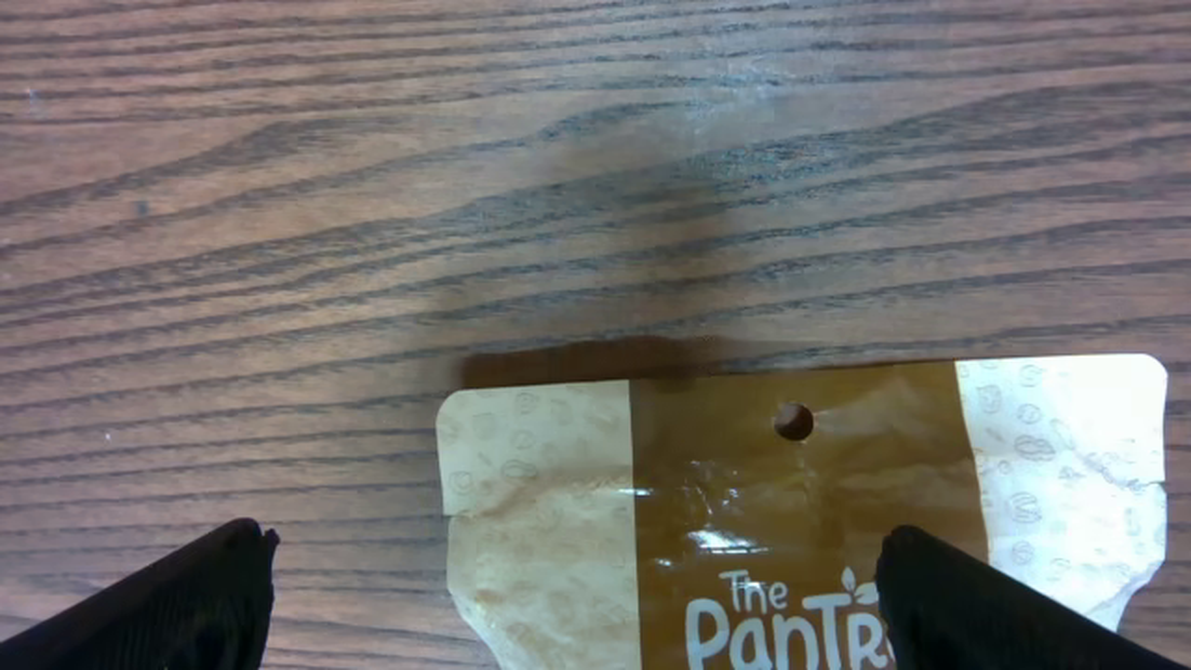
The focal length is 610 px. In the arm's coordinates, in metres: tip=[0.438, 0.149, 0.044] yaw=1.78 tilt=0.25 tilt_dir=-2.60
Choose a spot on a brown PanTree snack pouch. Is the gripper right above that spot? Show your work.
Brown PanTree snack pouch: at (667, 531)
Where the gripper would land: (602, 473)
Offset right in the image: about 0.014 m
Offset up in the image: about -0.010 m
Image right, in the arm's axes = (cos(yaw), sin(yaw)) = (cos(1.78), sin(1.78)) = (-0.208, 0.978)
Image up, in the arm's axes = (-sin(yaw), cos(yaw)) = (-0.978, -0.208)
Move = offset right * image right + offset up * image up = 0.014 * (-0.208, 0.978) + (-0.010) * (-0.978, -0.208) = (0.007, 0.016) m
Target = tip + move = (0.438, 0.149) + (0.007, 0.016) = (0.445, 0.165) m
Distance to move = sqrt(0.007^2 + 0.016^2) = 0.017 m
Lined up (within 0.02 m)? 0.017 < 0.02, so yes
